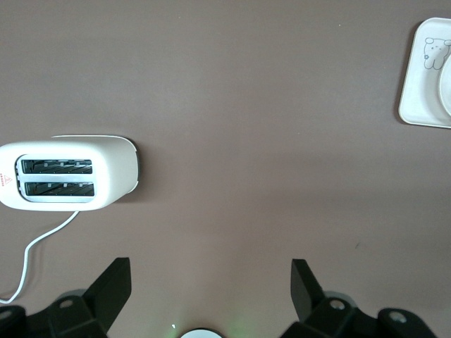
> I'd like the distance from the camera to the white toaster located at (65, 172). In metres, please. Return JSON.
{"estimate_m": 0.503}
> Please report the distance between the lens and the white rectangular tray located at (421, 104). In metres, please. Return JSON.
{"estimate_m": 0.604}
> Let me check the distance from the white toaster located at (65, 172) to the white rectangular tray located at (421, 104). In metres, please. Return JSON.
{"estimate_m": 0.754}
